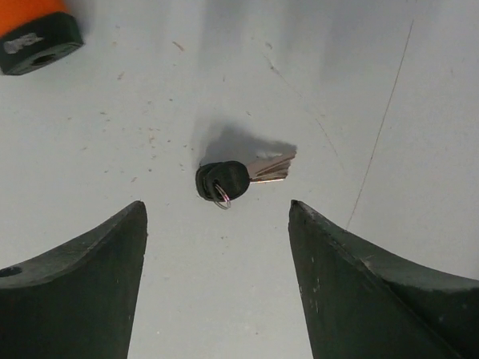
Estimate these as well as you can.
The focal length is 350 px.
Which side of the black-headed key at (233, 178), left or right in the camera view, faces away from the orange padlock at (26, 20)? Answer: right
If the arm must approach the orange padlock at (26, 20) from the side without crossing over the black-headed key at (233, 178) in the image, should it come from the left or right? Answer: left
